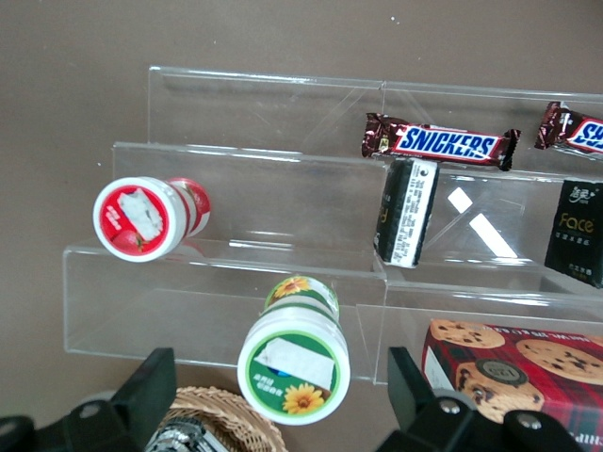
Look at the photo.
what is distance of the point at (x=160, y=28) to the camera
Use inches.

It's roughly 14.8 inches from the lens.

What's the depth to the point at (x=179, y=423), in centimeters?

Roughly 36.4 centimeters.

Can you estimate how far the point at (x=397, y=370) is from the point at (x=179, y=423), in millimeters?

I'd say 328 millimeters.

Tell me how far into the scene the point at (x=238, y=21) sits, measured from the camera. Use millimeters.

It's roughly 372 millimeters from the lens.

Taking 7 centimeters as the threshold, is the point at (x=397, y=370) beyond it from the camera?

yes

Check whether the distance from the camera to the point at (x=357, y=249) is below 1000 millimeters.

yes

